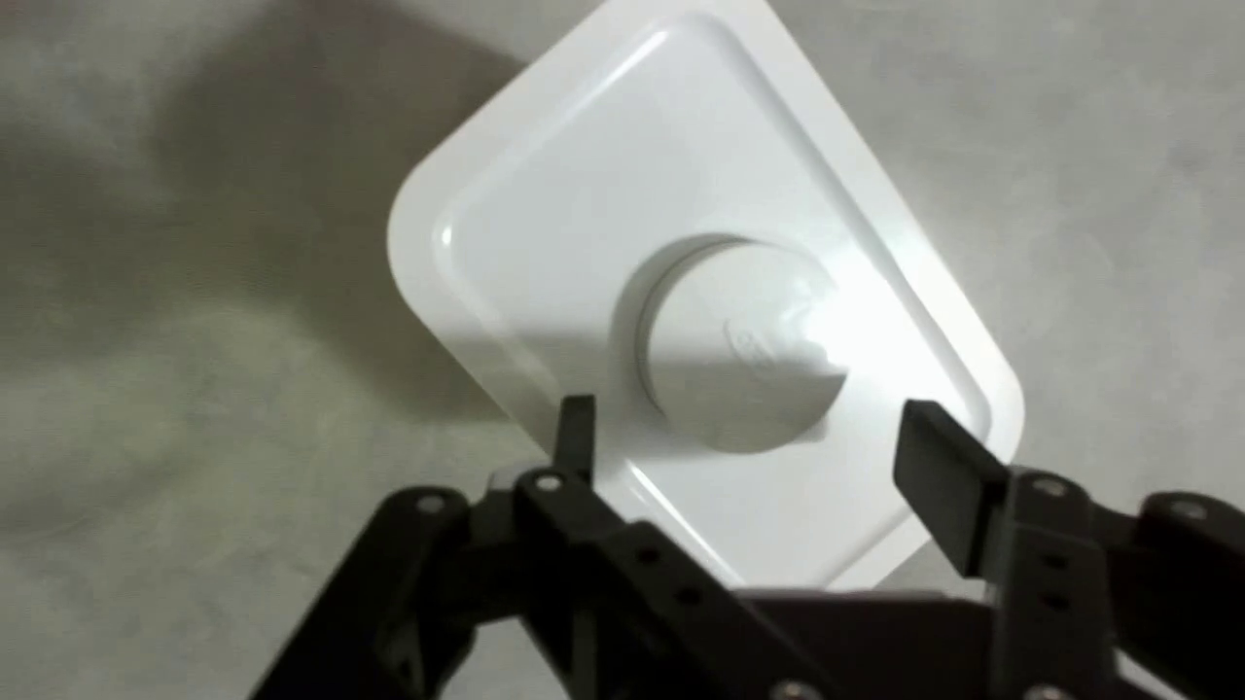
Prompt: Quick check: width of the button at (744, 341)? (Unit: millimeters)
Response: Approx. 43 mm

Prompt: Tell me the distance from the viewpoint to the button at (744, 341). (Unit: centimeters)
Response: Approx. 16.3 cm

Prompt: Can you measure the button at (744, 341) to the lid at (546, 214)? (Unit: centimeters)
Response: Approx. 5.3 cm

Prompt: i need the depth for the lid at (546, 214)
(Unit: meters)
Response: Approx. 0.161 m

